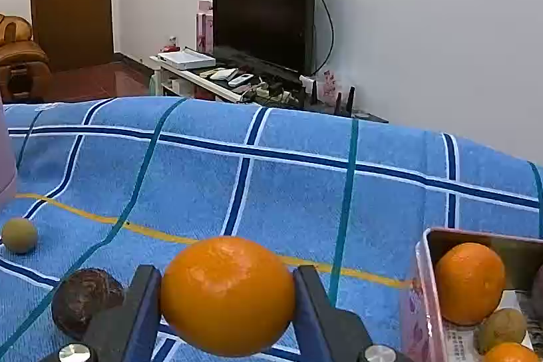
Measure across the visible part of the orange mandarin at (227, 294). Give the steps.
Physical size ≈ 3.3 cm
Endpoints: (227, 236), (227, 357)
Size in pixels = 357 - 236 = 121 px
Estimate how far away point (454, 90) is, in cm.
121.9
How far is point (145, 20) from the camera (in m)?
3.478
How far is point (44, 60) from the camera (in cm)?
301.9
